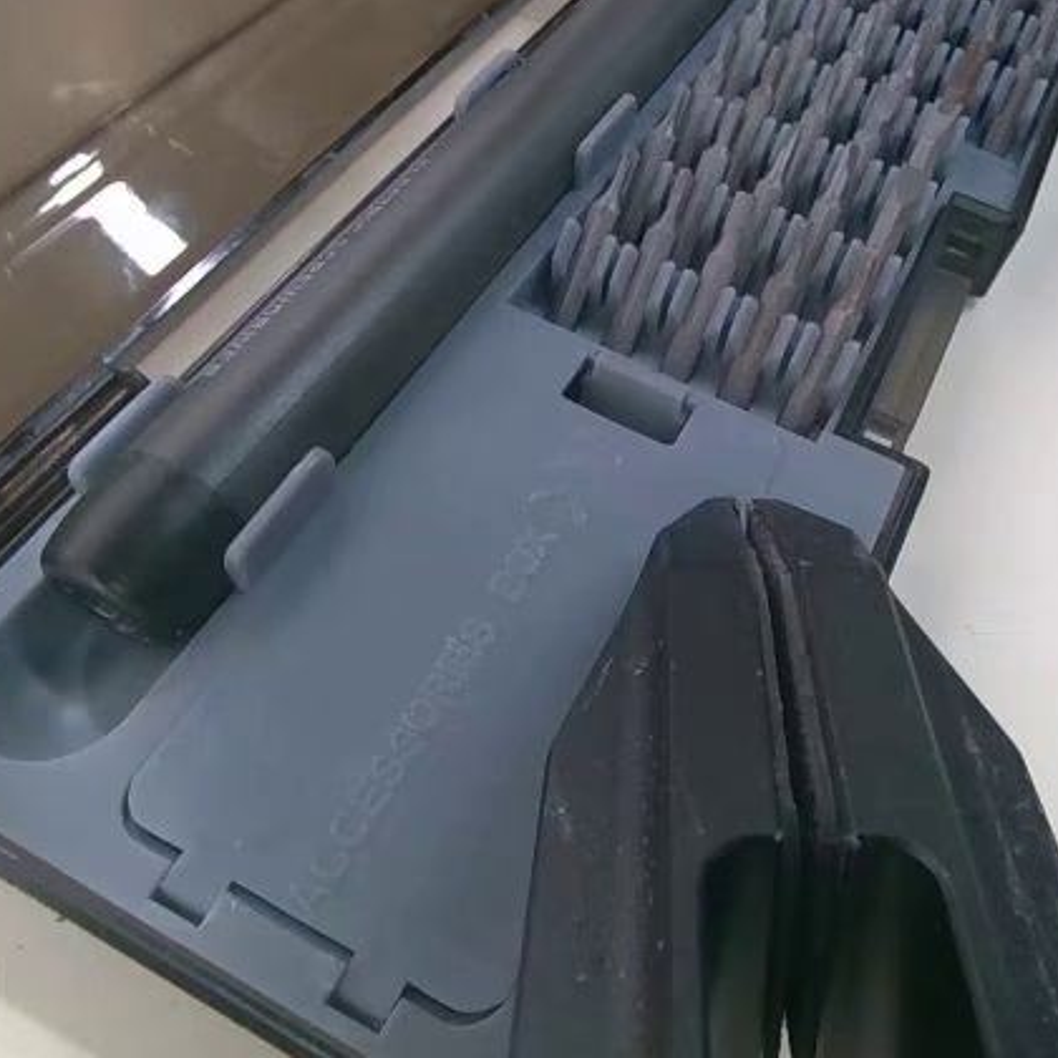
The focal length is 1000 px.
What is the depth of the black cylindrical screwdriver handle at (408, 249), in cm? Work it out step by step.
Physical size: about 1.6 cm
Edge pixels: (364, 211), (471, 303)
Apparent size = sqrt((471 - 364)^2 + (303 - 211)^2) = 141 px
Depth = focal length * physical size / apparent size = 1000 * 1.6 / 141 = 11.3 cm
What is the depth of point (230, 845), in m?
0.08
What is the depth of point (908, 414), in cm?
12.2
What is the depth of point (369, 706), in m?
0.09
